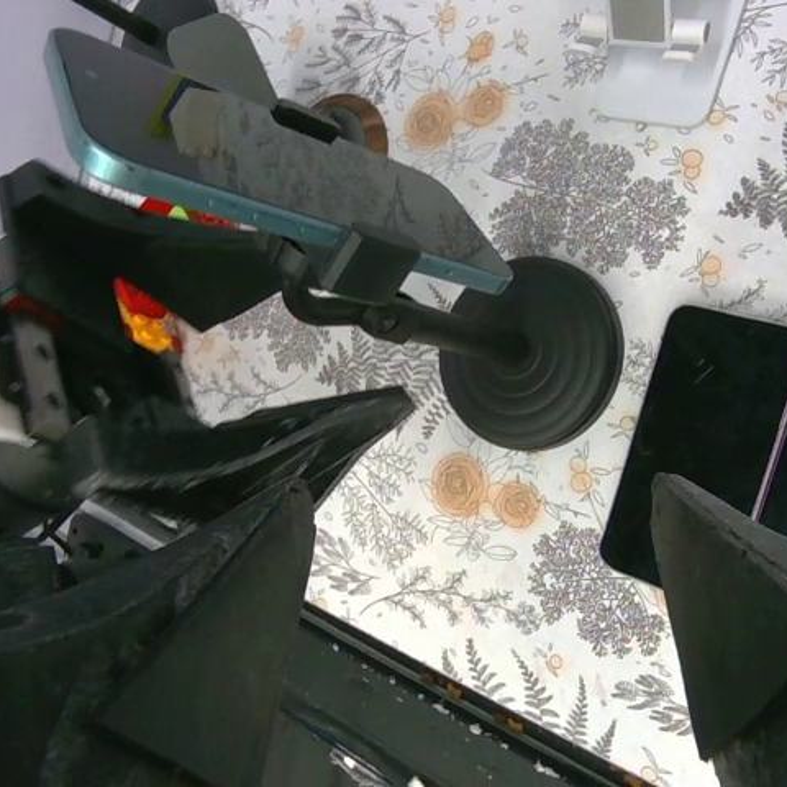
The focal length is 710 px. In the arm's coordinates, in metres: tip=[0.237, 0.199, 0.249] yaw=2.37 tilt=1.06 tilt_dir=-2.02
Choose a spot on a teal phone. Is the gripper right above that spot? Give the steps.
Teal phone: pixel (292, 184)
Going straight down, the gripper lands at: (725, 477)
Offset right in the image ≈ -0.067 m
Offset up in the image ≈ 0.084 m
Image right, in the arm's axes = (cos(yaw), sin(yaw)) = (cos(2.37), sin(2.37)) = (-0.717, 0.697)
Image up, in the arm's axes = (-sin(yaw), cos(yaw)) = (-0.697, -0.717)
Move = offset right * image right + offset up * image up = -0.067 * (-0.717, 0.697) + 0.084 * (-0.697, -0.717) = (-0.011, -0.107) m
Target = tip + move = (0.237, 0.199) + (-0.011, -0.107) = (0.226, 0.092) m
Distance to move = sqrt((-0.011)^2 + (-0.107)^2) = 0.108 m
Lined up (within 0.02 m)? 0.108 >= 0.02, so no
